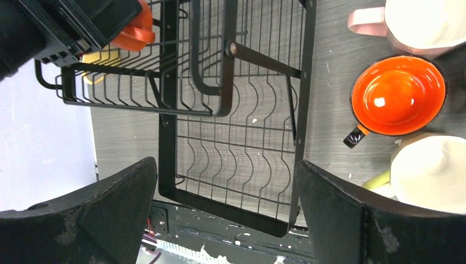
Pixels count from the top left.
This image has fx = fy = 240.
**Question:** Sliding the camera sideways to get the yellow cup at x=433, y=170 out of the shot quickest, which way should it move, left or right?
**Answer:** left

**Question:** If this image were displayed normally, would the yellow cup at x=433, y=170 show up on the right or left half?
**Answer:** right

**Question:** Which side of the photo, bottom or top, should a crop start from so that the yellow cup at x=433, y=170 disappears before the pink cup at x=422, y=22?
**Answer:** bottom

